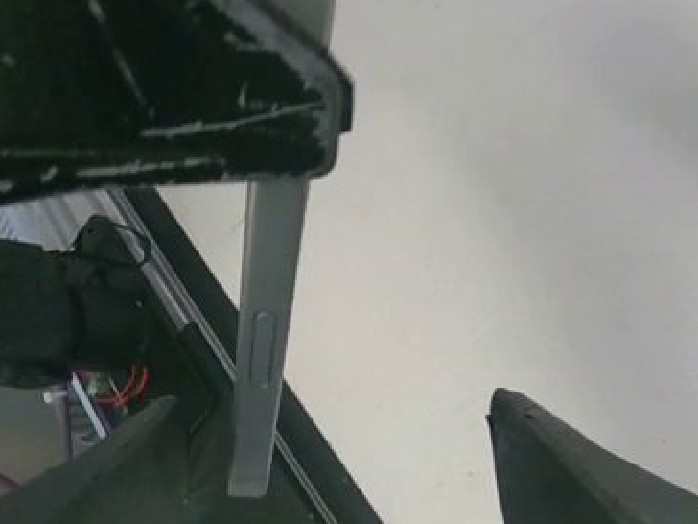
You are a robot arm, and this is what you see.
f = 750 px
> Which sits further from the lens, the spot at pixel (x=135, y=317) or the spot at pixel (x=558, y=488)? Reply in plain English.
Between the spot at pixel (x=135, y=317) and the spot at pixel (x=558, y=488), the one that lies farther from the camera is the spot at pixel (x=135, y=317).
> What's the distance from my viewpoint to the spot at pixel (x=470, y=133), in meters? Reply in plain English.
The spot at pixel (x=470, y=133) appears at a camera distance of 0.431 m.
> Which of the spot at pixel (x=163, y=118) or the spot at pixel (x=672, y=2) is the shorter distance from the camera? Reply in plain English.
Measured from the camera, the closer of the spot at pixel (x=163, y=118) and the spot at pixel (x=672, y=2) is the spot at pixel (x=163, y=118).
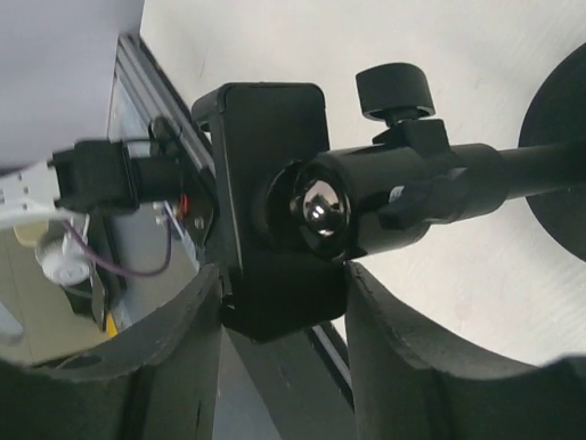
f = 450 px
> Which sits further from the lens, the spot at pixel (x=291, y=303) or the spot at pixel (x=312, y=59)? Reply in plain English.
Between the spot at pixel (x=291, y=303) and the spot at pixel (x=312, y=59), the one that lies farther from the camera is the spot at pixel (x=312, y=59).
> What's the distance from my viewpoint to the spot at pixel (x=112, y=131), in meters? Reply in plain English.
The spot at pixel (x=112, y=131) appears at a camera distance of 0.824 m.
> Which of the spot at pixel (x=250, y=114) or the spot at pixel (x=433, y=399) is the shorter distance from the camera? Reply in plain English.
Measured from the camera, the closer of the spot at pixel (x=250, y=114) and the spot at pixel (x=433, y=399) is the spot at pixel (x=433, y=399).
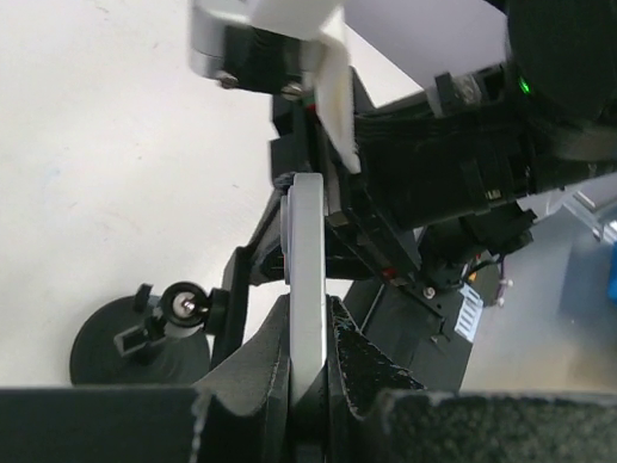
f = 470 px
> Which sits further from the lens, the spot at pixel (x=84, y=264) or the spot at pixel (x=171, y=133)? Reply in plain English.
Between the spot at pixel (x=84, y=264) and the spot at pixel (x=171, y=133), the one that lies farther from the camera is the spot at pixel (x=171, y=133).
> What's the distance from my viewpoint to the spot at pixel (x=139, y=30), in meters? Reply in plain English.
The spot at pixel (x=139, y=30) appears at a camera distance of 0.554 m.
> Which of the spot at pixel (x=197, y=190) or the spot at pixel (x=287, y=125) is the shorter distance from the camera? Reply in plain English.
Measured from the camera, the closer of the spot at pixel (x=197, y=190) and the spot at pixel (x=287, y=125) is the spot at pixel (x=287, y=125).
